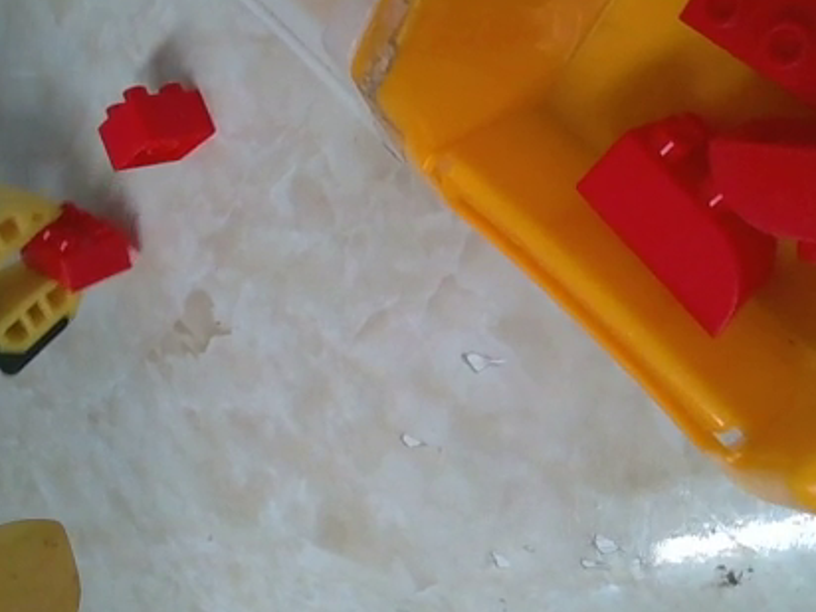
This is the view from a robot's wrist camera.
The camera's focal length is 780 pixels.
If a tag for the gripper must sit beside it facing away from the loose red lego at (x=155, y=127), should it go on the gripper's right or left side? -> Right.
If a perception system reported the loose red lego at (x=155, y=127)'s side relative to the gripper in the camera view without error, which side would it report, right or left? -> Left.
